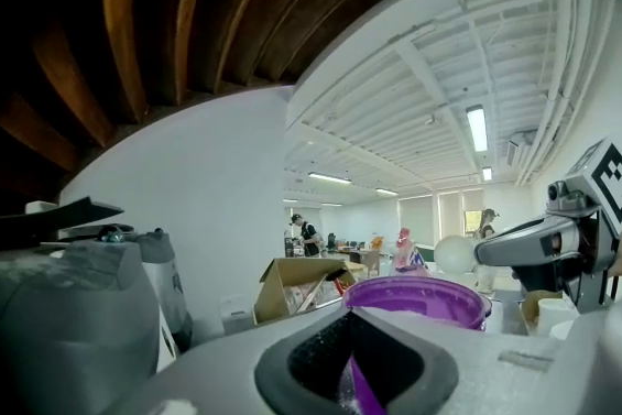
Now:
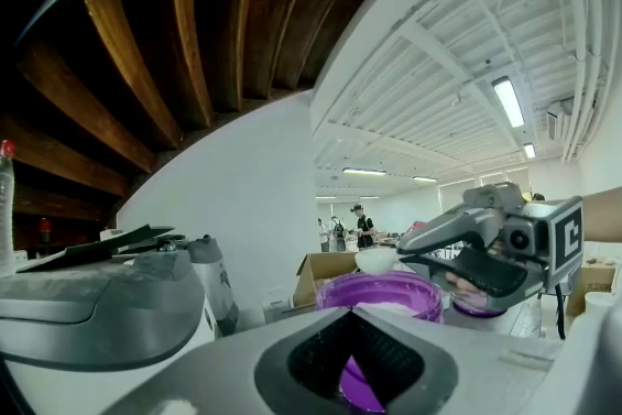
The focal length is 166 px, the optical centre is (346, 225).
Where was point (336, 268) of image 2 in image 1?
[304, 274]
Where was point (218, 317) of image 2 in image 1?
[173, 329]
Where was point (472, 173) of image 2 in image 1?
[431, 190]
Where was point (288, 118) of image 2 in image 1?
[265, 110]
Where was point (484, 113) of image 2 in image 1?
[451, 136]
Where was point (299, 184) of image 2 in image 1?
[267, 182]
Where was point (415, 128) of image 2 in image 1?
[385, 141]
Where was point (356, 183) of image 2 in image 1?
[319, 189]
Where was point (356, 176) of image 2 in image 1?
[321, 182]
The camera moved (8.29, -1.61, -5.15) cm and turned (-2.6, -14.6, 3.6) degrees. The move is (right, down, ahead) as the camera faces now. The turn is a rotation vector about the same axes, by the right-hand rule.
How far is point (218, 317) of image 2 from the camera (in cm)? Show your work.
In image 1: (173, 329)
Lens distortion: too large to triangulate
Depth ≈ 63.1 cm
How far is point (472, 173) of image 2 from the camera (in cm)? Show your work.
In image 1: (431, 190)
Lens distortion: too large to triangulate
Depth ≈ 409.3 cm
